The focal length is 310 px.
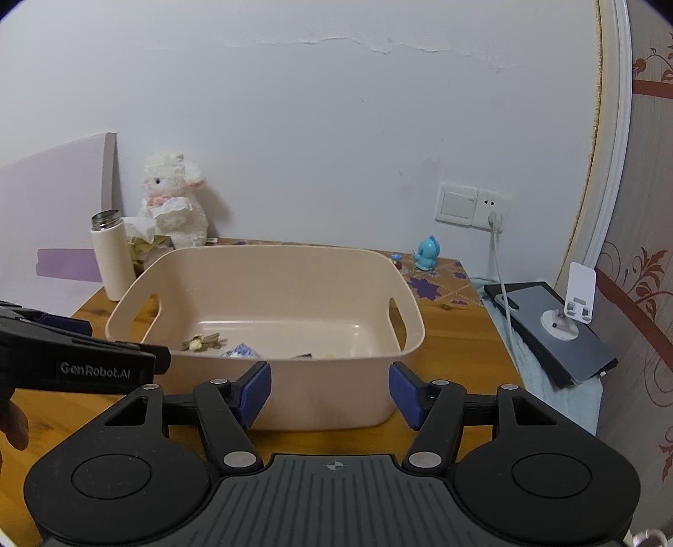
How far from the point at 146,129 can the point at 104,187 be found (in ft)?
0.571

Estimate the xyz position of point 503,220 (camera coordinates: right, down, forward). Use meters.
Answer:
(0.387, -0.174, 0.640)

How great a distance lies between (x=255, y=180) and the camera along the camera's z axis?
25.04 inches

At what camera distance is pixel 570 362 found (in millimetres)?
462

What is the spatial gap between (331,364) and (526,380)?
1.425ft

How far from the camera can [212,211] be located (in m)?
0.675

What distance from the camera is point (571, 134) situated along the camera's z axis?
1.670 feet

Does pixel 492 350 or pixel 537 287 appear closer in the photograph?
pixel 492 350

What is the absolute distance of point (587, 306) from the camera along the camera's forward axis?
18.27 inches

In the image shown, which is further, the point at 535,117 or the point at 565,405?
the point at 535,117

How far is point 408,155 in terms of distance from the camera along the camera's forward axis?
1.937ft

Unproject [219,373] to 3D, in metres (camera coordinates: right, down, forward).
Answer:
(-0.085, 0.057, 0.211)

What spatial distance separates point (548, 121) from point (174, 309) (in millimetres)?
814

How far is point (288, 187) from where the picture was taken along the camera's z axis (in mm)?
642

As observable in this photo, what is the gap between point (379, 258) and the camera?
1.290 ft

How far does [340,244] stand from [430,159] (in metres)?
0.276

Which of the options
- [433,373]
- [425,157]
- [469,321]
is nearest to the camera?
[433,373]

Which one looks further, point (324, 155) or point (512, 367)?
point (324, 155)

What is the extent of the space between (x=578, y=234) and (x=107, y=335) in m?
0.941

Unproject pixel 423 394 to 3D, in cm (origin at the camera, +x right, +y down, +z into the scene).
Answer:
(2.9, 3.3, 9.8)

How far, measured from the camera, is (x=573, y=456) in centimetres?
4.8

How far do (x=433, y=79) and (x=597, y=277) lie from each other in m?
0.621

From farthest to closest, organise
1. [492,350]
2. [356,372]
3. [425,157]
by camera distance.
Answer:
[425,157]
[492,350]
[356,372]
